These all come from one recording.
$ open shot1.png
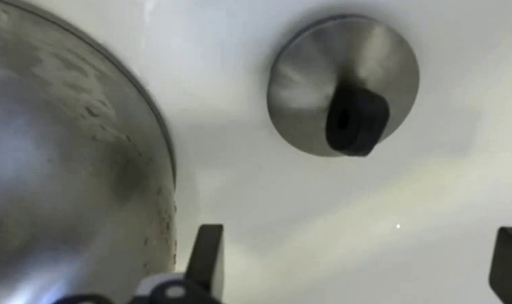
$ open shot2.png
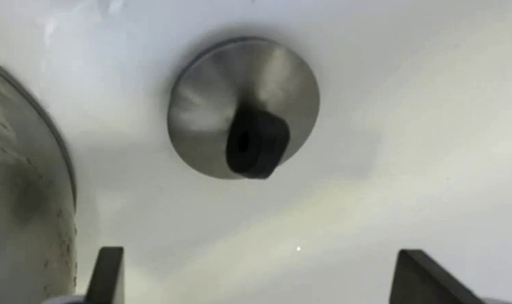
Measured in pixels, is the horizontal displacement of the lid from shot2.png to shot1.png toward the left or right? Right
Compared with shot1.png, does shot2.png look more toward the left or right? Right
